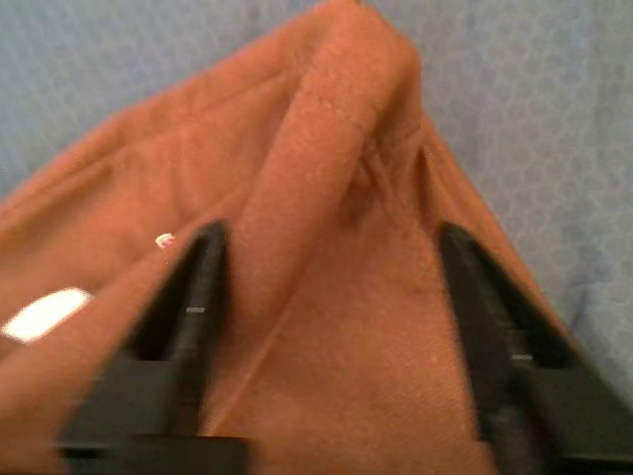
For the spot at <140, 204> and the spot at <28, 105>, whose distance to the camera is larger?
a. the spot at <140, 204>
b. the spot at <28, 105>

b. the spot at <28, 105>

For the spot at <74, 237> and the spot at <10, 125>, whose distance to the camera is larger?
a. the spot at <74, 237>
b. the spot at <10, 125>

b. the spot at <10, 125>

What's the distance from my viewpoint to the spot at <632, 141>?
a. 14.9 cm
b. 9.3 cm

a. 14.9 cm

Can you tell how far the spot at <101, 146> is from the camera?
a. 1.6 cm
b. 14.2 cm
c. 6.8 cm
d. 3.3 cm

b. 14.2 cm

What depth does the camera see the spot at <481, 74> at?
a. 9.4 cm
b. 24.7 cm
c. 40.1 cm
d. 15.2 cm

d. 15.2 cm

